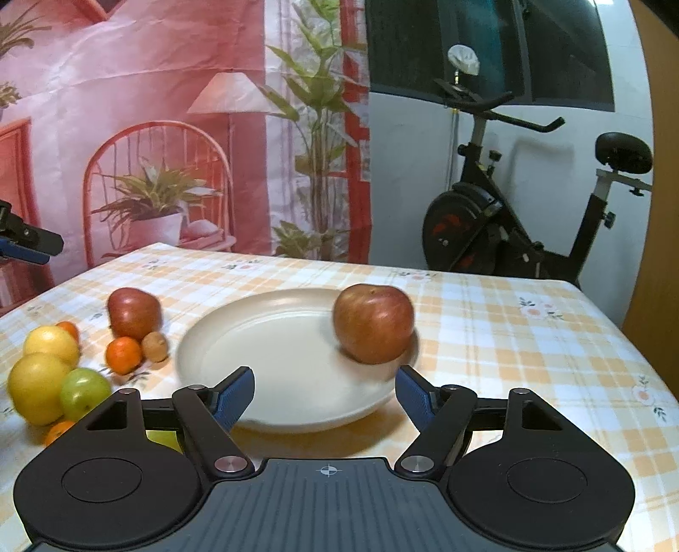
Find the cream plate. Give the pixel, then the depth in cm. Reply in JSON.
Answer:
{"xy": [272, 361], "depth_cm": 25.5}

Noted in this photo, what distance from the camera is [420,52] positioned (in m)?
1.35

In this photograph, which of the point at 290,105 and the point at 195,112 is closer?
the point at 195,112

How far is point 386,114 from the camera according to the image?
132.6 cm

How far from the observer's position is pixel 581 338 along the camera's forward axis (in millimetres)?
257

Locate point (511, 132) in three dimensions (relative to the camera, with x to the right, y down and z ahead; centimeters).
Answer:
(85.1, -75.6, 112.4)

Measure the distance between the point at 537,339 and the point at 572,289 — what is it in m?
0.21

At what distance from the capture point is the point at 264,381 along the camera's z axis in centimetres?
23.2

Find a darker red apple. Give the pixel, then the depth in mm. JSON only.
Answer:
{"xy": [134, 312], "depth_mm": 251}

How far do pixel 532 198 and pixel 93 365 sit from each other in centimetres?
151.4

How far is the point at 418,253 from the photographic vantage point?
160.1 centimetres

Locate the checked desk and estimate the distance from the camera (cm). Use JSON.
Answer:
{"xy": [509, 340], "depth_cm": 27.0}

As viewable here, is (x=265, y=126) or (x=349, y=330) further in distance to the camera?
(x=265, y=126)

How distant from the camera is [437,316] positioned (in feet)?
1.07

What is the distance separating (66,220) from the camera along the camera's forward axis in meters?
0.56

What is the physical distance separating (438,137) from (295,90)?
0.95 metres

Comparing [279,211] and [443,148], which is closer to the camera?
[279,211]

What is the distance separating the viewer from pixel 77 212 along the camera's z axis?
22.64 inches

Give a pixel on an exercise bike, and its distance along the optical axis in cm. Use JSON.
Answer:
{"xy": [485, 226], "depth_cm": 109.6}

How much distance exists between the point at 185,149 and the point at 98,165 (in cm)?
23.0

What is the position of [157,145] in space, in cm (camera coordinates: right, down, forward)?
(-41.5, -37.6, 63.7)

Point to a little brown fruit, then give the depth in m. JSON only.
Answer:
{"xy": [155, 346], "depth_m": 0.249}
